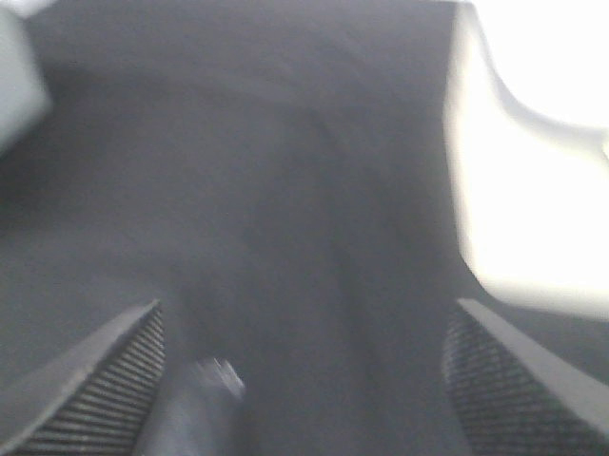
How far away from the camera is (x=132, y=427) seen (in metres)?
0.10

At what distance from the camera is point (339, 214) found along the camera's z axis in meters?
0.43

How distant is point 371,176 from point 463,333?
366 millimetres

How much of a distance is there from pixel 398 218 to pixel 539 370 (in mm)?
353

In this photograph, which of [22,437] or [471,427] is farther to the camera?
[471,427]

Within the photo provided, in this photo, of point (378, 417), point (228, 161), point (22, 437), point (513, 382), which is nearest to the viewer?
point (22, 437)

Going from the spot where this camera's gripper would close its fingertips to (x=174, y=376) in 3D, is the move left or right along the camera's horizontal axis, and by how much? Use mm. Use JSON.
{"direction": "left", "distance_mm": 91}

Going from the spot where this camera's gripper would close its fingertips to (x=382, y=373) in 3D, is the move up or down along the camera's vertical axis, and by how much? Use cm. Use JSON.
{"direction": "down", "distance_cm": 8.4}

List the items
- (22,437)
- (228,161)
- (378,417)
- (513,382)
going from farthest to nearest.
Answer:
(228,161) → (378,417) → (513,382) → (22,437)

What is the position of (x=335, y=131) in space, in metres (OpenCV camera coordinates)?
(0.033, -0.086, 0.511)

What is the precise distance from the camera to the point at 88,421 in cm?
8.1

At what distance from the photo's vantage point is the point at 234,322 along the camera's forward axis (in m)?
0.36

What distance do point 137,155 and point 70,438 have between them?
1.407ft

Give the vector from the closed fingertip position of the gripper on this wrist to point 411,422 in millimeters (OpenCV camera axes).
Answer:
(71, 109, 198)

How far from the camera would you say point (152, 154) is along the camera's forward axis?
474mm

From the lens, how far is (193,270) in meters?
0.39

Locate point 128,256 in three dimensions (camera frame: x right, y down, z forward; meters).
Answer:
(-0.144, 0.037, 0.393)

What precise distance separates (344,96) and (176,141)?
0.656 ft

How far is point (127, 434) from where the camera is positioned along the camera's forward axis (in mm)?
101

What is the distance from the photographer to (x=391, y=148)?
495 mm

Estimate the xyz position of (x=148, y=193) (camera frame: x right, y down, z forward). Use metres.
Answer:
(-0.143, -0.017, 0.440)

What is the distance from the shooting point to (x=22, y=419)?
6.8 cm

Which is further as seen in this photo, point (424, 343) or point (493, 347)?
point (424, 343)

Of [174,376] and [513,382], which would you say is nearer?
[513,382]

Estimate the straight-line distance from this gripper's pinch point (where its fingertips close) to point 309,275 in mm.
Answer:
271

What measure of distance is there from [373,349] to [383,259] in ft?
0.27
